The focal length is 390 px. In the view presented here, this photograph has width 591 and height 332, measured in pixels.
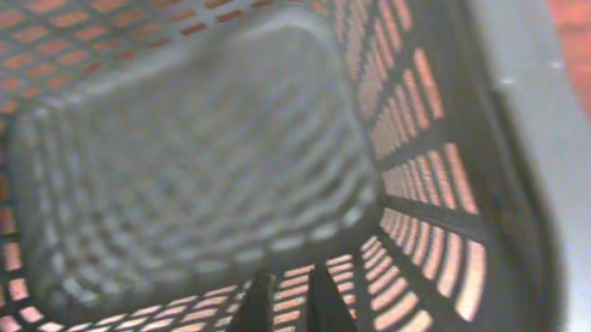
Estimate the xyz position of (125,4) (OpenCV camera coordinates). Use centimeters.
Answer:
(-13.4, -12.7, 29.8)

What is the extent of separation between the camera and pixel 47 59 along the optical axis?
0.338 meters

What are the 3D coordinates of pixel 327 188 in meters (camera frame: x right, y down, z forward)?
(0.029, 0.020, 0.350)

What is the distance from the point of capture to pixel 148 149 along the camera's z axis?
15.03 inches

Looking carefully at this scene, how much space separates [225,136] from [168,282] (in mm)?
148

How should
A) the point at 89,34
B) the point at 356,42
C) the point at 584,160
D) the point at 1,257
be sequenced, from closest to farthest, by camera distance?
the point at 584,160, the point at 356,42, the point at 89,34, the point at 1,257

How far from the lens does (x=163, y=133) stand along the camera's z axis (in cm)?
38.0

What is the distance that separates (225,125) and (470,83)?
28.7 cm

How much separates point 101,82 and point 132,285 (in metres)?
0.204

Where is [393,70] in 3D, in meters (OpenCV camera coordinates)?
(0.047, -0.046, 0.183)

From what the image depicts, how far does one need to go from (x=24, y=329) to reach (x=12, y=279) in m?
0.049

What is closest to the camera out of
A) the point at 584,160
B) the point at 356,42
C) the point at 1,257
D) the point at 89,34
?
the point at 584,160

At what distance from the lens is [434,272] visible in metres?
0.169

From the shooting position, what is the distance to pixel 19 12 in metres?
0.276

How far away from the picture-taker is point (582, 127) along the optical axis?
9.0 cm

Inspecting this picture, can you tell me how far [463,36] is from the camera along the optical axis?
0.103 metres

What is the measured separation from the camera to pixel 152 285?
1.232 ft

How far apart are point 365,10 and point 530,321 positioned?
0.164 meters

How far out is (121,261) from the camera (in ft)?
1.254

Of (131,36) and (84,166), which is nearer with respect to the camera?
(131,36)

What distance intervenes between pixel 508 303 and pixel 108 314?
37.2 centimetres

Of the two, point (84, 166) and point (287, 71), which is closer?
point (287, 71)

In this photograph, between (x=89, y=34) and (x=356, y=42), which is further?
(x=89, y=34)
